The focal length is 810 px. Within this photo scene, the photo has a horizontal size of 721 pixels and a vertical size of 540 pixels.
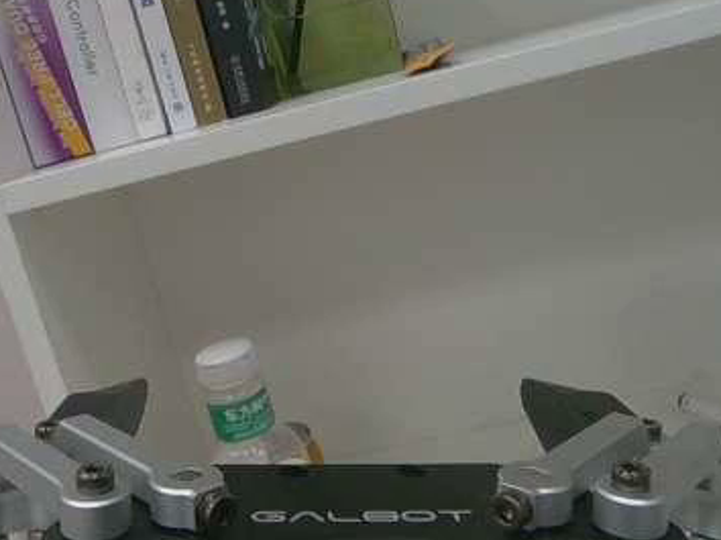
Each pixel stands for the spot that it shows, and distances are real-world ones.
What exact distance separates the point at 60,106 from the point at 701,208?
0.533 metres

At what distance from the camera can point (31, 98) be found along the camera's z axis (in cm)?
49.7

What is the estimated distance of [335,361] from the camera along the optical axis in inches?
29.26

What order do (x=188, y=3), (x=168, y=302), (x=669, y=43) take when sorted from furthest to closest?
(x=168, y=302)
(x=188, y=3)
(x=669, y=43)

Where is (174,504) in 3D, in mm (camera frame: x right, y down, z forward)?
(-31, 39, 134)

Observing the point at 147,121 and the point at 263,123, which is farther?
the point at 147,121

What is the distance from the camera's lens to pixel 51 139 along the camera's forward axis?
50.5 centimetres

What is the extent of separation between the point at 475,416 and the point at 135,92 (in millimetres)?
440

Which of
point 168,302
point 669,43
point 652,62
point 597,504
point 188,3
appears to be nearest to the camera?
point 597,504

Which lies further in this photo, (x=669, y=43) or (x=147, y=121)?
(x=147, y=121)

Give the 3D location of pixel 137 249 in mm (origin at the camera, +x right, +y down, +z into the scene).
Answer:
(-195, -18, 689)

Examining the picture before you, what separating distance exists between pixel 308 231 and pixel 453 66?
0.941 ft

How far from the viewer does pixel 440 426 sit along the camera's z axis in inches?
30.02

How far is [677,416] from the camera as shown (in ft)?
2.303

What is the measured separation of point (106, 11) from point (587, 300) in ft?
1.564

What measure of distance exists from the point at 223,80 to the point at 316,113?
0.079 m

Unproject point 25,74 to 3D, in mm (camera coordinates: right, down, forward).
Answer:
(-216, -125, 492)

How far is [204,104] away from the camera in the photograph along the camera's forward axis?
493 millimetres

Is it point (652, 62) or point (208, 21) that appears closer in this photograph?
point (208, 21)

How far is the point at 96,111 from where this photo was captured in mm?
499

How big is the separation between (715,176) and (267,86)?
41.0cm

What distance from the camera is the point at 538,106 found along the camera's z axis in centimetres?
68.3

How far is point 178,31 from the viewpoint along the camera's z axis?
0.481 m
